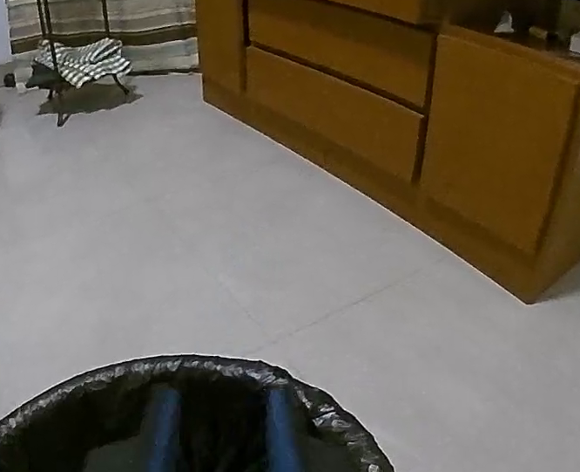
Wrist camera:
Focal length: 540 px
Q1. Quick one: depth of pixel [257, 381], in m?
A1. The depth is 0.29m.

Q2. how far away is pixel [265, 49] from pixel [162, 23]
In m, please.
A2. My estimate is 0.77m.

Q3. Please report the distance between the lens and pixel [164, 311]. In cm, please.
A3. Looks like 104cm.

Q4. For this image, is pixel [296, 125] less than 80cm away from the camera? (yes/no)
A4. no

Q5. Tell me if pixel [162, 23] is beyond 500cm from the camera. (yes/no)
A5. no

